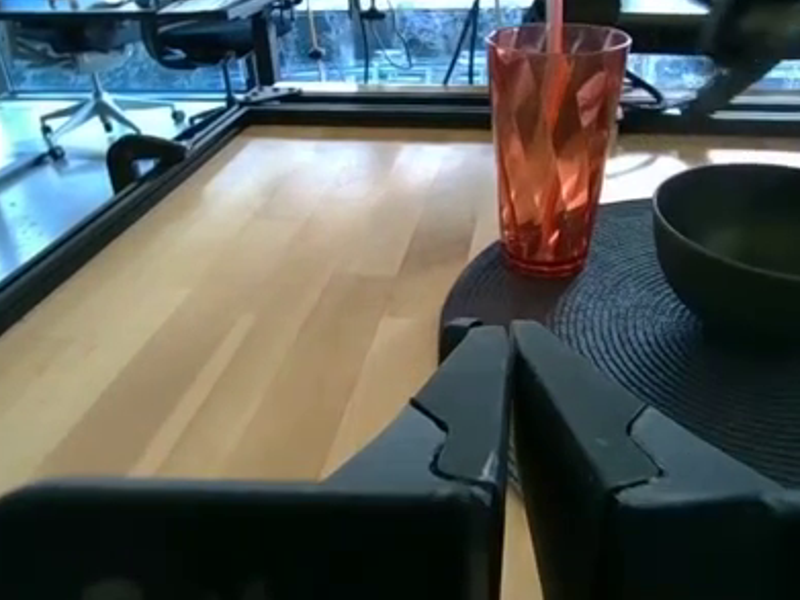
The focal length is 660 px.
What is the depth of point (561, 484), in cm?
7.0
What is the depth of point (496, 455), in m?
0.063
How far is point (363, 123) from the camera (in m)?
0.784
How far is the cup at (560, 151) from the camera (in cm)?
43.6
